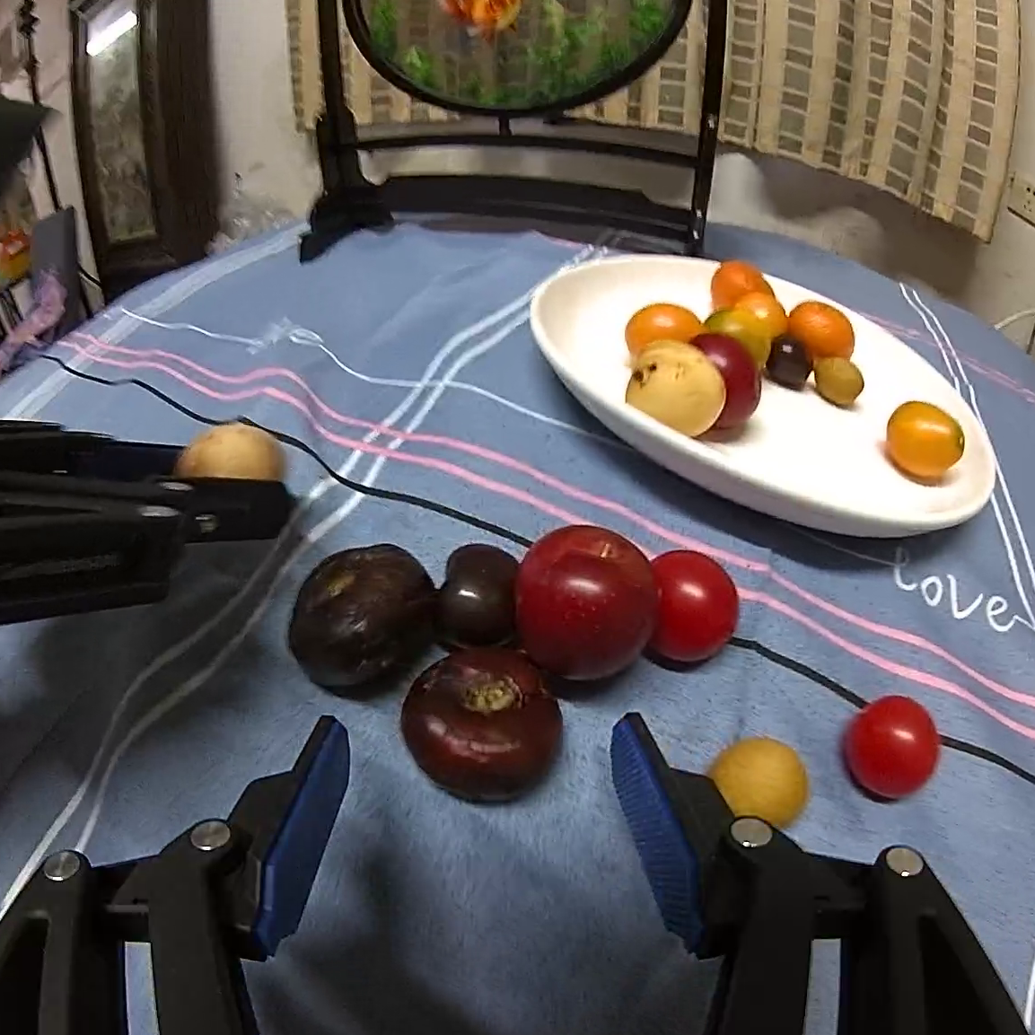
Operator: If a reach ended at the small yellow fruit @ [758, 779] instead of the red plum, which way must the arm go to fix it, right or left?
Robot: left
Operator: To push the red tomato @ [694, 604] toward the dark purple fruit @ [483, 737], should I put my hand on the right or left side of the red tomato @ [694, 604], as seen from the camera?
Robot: right
